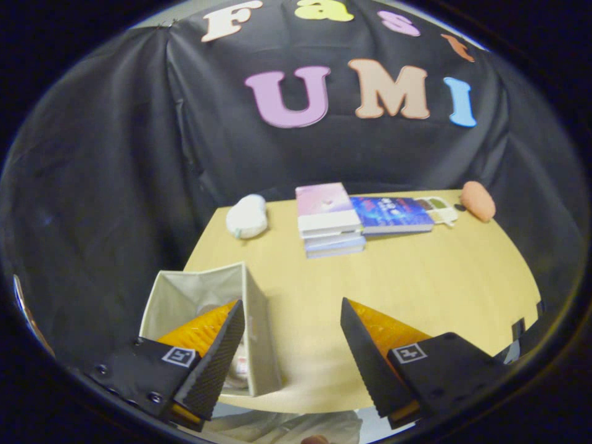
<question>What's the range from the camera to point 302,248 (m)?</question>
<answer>0.567 m.</answer>
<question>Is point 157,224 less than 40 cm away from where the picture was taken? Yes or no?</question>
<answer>No.</answer>
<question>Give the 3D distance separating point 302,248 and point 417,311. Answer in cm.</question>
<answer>36.1 cm.</answer>
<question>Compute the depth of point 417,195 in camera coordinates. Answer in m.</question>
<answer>0.743 m.</answer>
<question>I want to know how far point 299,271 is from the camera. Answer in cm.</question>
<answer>49.9 cm.</answer>
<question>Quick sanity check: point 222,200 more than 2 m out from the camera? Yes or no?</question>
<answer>No.</answer>
